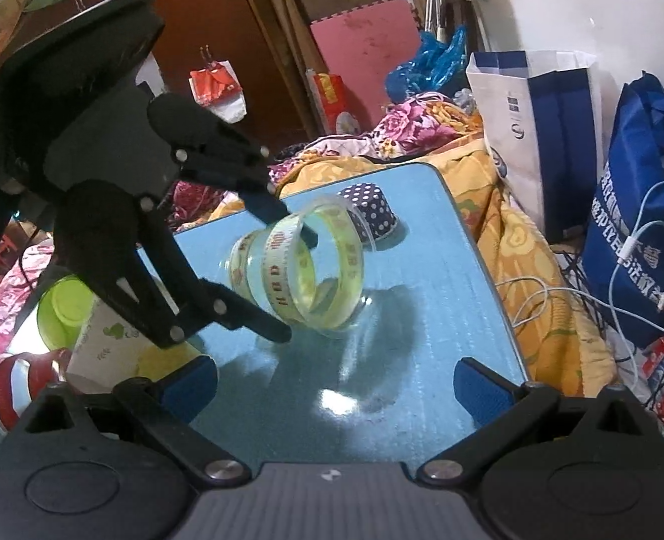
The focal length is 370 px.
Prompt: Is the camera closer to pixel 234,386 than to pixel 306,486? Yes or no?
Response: no

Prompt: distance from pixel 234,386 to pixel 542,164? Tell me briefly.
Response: Roughly 0.591 m.

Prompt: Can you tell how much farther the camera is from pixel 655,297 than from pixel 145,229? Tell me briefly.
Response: Around 0.168 m deeper.

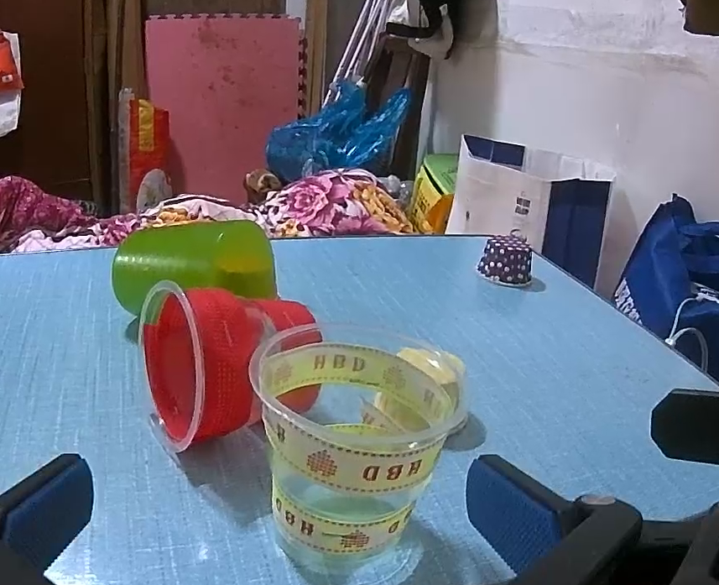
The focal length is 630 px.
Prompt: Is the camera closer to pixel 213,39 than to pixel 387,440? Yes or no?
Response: no

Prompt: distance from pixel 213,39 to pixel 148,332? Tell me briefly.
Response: Roughly 2.684 m.

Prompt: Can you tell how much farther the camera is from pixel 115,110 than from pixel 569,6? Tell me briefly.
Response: Around 1.398 m deeper.

